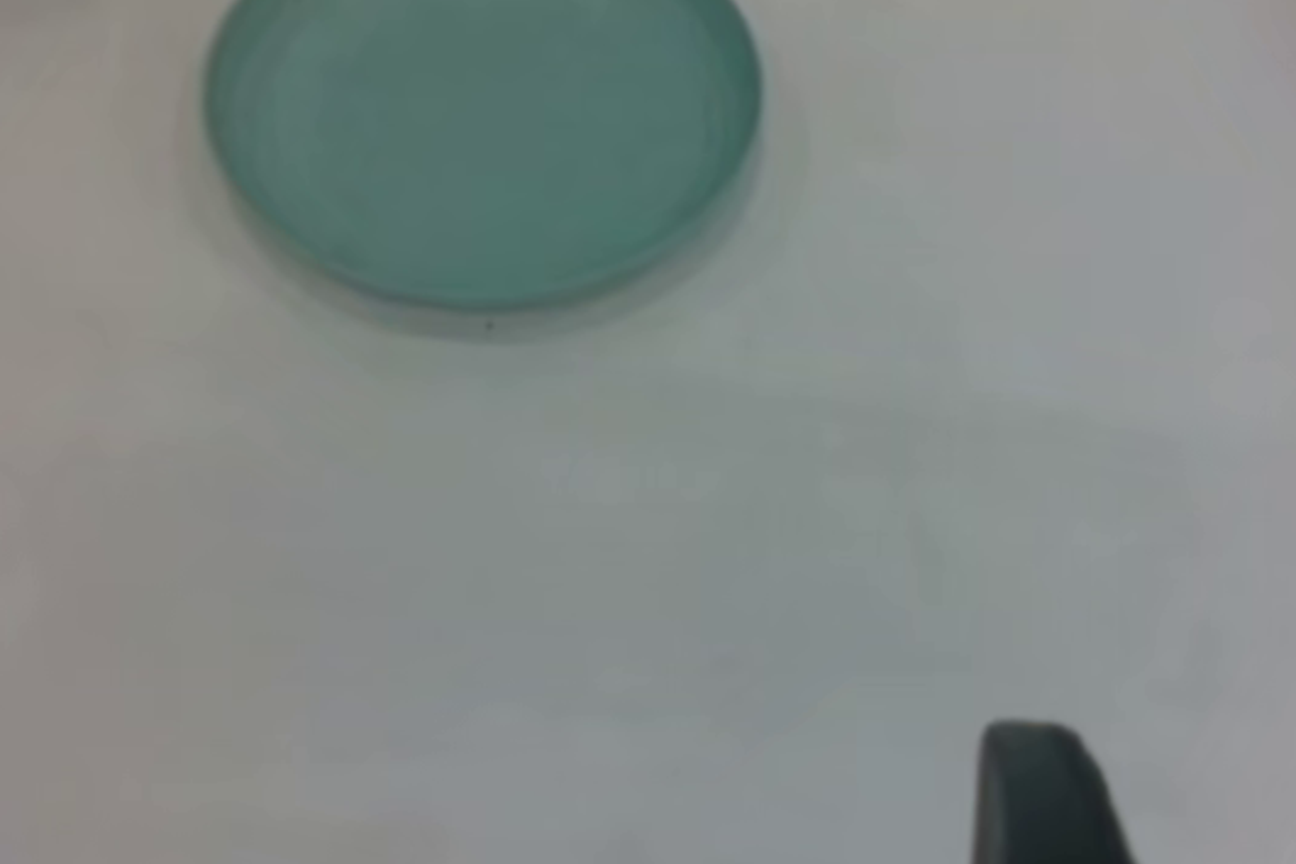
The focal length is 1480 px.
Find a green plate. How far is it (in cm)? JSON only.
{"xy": [484, 93], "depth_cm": 56.1}
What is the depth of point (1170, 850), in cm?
43.6
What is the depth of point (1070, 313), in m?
0.532
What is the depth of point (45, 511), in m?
0.472
